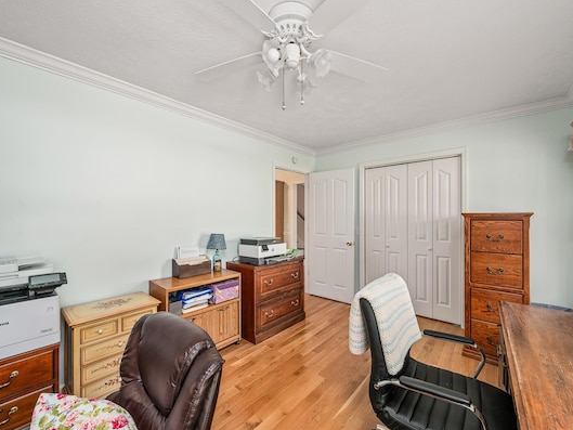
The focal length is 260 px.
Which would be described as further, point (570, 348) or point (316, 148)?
point (316, 148)

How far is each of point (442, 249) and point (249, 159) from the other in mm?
2667

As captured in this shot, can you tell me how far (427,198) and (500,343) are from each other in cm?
191

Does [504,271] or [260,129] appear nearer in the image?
[504,271]

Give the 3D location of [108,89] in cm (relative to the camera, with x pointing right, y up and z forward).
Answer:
(-147, 106, 224)

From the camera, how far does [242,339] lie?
2834 mm

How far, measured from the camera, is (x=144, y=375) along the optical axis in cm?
116

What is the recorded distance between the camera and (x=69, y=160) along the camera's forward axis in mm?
2079

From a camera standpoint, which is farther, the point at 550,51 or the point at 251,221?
the point at 251,221

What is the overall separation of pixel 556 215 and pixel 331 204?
8.38 feet

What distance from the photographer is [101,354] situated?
190 cm

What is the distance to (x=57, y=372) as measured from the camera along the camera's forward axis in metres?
1.68

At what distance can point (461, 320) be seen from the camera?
2.87 meters

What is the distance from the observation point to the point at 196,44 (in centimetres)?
169

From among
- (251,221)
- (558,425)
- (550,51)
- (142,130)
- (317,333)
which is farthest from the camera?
(251,221)

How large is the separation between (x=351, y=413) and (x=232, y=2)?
243 cm

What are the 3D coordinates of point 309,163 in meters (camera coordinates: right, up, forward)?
(0.41, 0.88, 4.27)

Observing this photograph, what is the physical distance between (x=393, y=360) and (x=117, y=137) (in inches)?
104

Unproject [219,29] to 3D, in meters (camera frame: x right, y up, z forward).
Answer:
(-0.39, 1.10, 1.53)

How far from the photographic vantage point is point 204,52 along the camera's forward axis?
69.4 inches

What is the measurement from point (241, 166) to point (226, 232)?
0.85 meters

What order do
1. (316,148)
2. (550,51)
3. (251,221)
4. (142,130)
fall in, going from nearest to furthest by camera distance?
(550,51) → (142,130) → (251,221) → (316,148)

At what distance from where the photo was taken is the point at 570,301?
2293 millimetres
